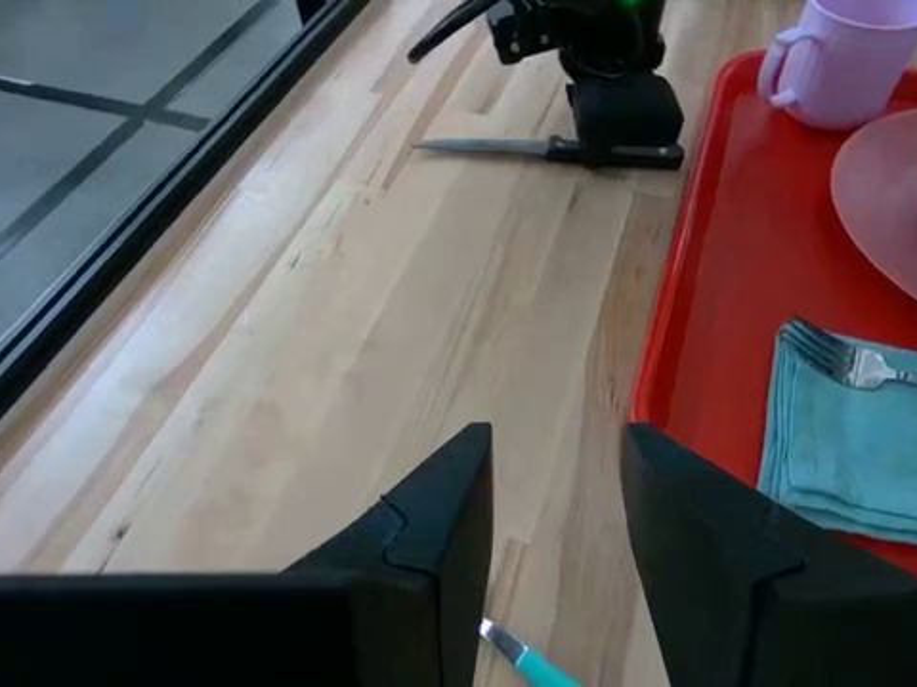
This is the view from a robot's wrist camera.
The sideways and vertical offset from the gripper's axis to the teal napkin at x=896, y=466 is 19.3 centimetres to the right and 11.3 centimetres down.
The fingertips would draw level with the teal napkin after a forward move of 18.6 centimetres.
In this image, the fork sits on the gripper's right.
The scene depth at the fork is 35.9 centimetres.
